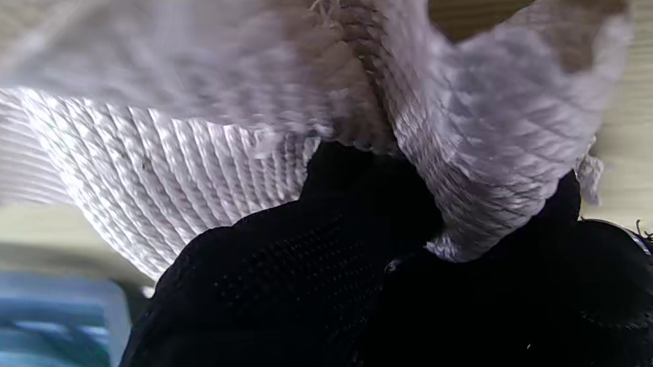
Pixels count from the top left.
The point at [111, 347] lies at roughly 0.21 meters from the camera.
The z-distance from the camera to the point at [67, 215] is 0.17 meters.
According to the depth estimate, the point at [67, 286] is 0.23 meters from the camera.
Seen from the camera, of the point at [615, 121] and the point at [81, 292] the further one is the point at [81, 292].
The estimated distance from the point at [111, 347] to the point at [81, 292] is 0.04 meters.
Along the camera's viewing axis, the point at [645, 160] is 0.10 meters out.
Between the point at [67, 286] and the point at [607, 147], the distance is 0.27 meters.
